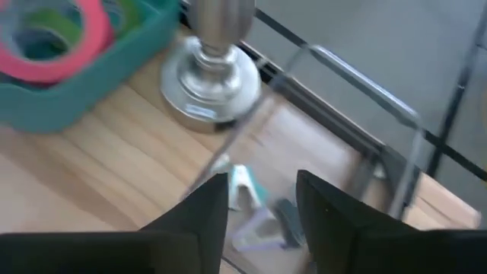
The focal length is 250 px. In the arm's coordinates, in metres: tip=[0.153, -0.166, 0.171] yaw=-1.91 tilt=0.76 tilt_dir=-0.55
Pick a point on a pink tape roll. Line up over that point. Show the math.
Pink tape roll: at (49, 71)
Going straight down, the gripper lands at: (217, 215)
Offset right in the image ≈ -0.177 m
Offset up in the image ≈ 0.123 m
Image right, in the arm's axes = (cos(yaw), sin(yaw)) = (cos(-1.91), sin(-1.91)) = (-0.333, -0.943)
Image up, in the arm's axes = (-sin(yaw), cos(yaw)) = (0.943, -0.333)
Move = offset right * image right + offset up * image up = -0.177 * (-0.333, -0.943) + 0.123 * (0.943, -0.333) = (0.175, 0.126) m
Target = tip + move = (0.153, -0.166) + (0.175, 0.126) = (0.328, -0.040) m
Length of the move = sqrt(0.175^2 + 0.126^2) = 0.216 m
Lined up before the move (within 0.02 m)? 0.216 >= 0.02, so no
